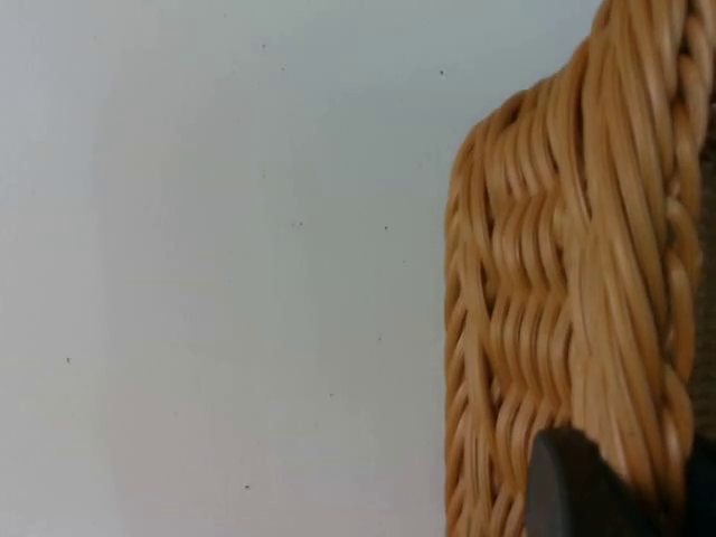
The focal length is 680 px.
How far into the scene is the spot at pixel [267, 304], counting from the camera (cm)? 23.8 centimeters.
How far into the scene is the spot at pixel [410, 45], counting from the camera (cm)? 26.3 centimeters.
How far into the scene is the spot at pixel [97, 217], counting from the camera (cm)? 22.1 centimeters.
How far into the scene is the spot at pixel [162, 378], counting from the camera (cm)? 22.5 centimeters.
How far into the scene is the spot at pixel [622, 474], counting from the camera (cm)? 10.5 centimeters.
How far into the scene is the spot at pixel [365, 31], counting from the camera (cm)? 25.8 centimeters.
